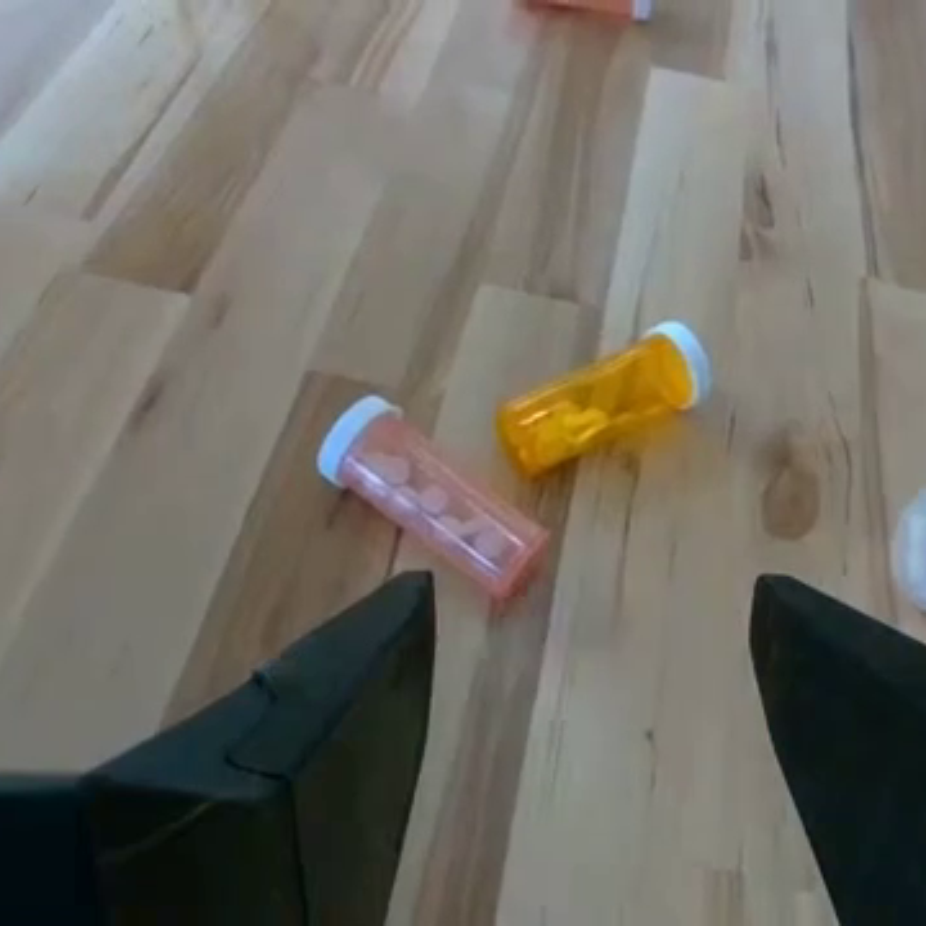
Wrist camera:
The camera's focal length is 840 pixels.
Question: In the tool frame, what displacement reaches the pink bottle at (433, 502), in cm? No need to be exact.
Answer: left: 4 centimetres, down: 3 centimetres, forward: 11 centimetres

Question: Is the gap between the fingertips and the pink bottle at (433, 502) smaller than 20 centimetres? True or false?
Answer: true

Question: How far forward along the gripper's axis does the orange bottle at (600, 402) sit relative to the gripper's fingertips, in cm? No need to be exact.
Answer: roughly 15 centimetres

